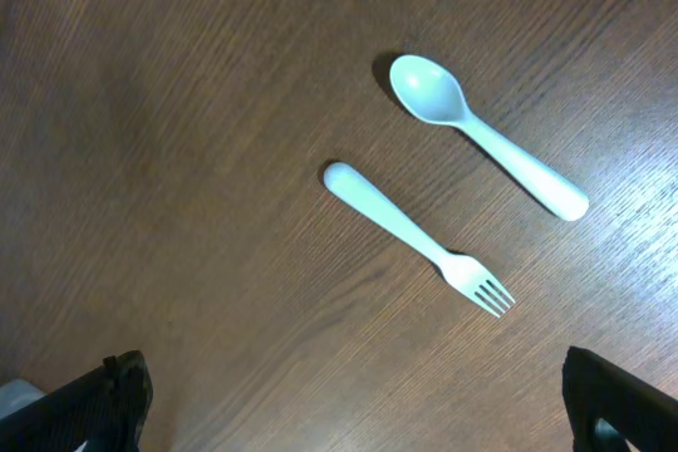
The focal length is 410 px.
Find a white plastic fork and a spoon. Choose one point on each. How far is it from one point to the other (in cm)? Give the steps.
White plastic fork: pixel (465, 271), depth ≈ 29.2 cm
Spoon: pixel (426, 86), depth ≈ 25.9 cm
Gap in the image plane ≈ 12.7 cm
Depth gap = 29.2 - 25.9 = 3.3 cm
Straight-line distance = √(gap in the image plane² + depth gap²) = √(12.7² + 3.3²) = 13.1 cm
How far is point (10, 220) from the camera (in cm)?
32.7
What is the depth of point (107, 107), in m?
0.293
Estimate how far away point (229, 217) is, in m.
0.306
